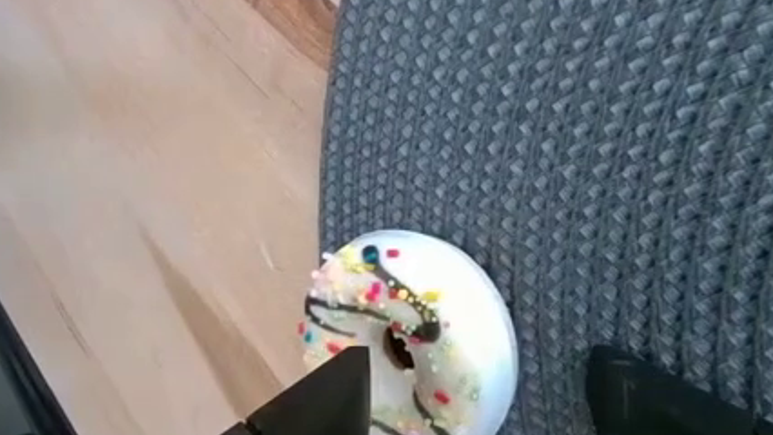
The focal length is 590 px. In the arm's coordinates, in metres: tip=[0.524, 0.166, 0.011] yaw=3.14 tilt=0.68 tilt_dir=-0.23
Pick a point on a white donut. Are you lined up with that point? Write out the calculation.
White donut: pixel (405, 299)
Spot straight below the gripper: (491, 367)
Gap right in the picture ≈ -0.017 m
Gap up in the picture ≈ 0.011 m
Picture right, in the arm's axes = (cos(yaw), sin(yaw)) = (cos(3.14), sin(3.14)) = (-1.000, 0.002)
Picture up, in the arm's axes = (-sin(yaw), cos(yaw)) = (-0.002, -1.000)
Move = gap right × picture right + gap up × picture up = -0.017 × (-1.000, 0.002) + 0.011 × (-0.002, -1.000) = (0.017, -0.011) m
Goal = tip + move = (0.524, 0.166) + (0.017, -0.011) = (0.541, 0.155) m
Length of the move = √(0.017² + (-0.011)²) = 0.02025 m
Lined up (within 0.02 m)? 0.02025 ≥ 0.02, so no
